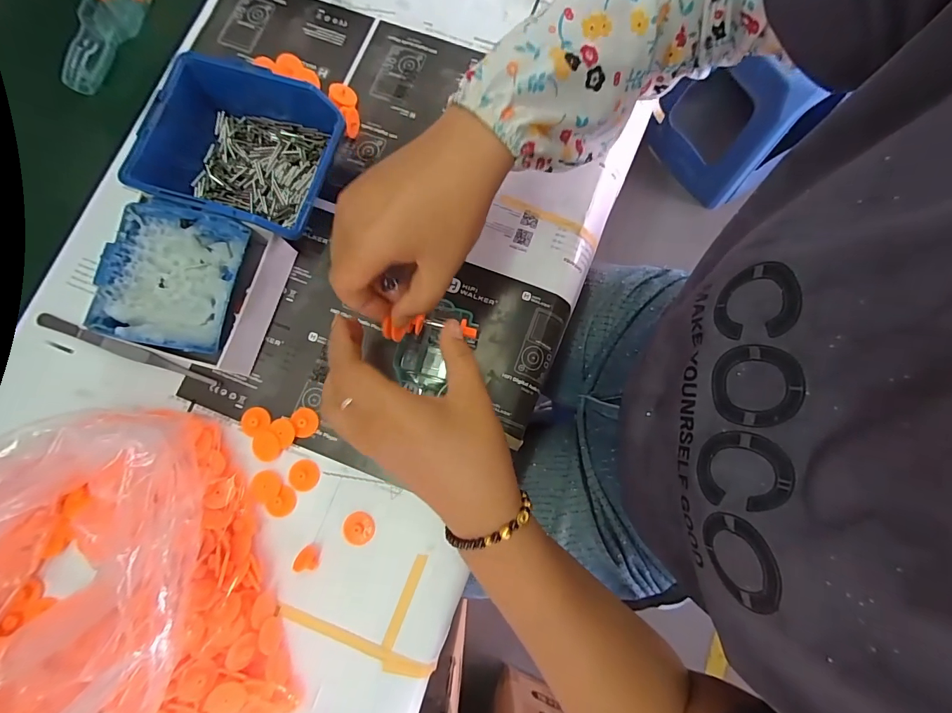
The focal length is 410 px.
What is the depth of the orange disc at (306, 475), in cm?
30.4
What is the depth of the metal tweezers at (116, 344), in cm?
31.8
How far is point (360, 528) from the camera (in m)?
0.296
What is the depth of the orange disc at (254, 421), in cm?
31.0
